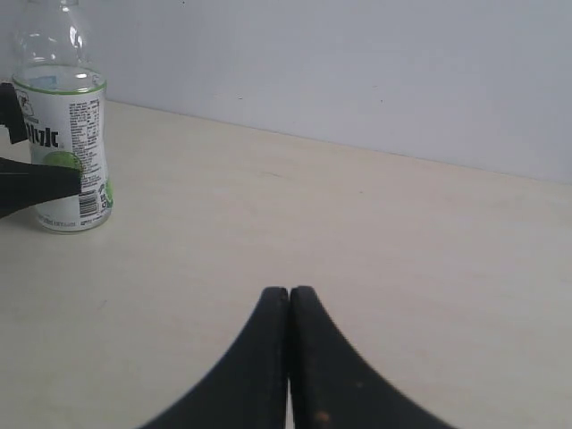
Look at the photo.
what's the real distance the spot at pixel column 195, row 106 to the spot at pixel column 195, row 151
In inches, please.
=> around 5.4 inches
Need depth of the spot at pixel column 227, row 382 from the camera. In inches, please.
=> around 2.9 inches
Where along the depth axis is the spot at pixel column 374, row 226, counting from the camera (inches)?
=> around 19.0 inches
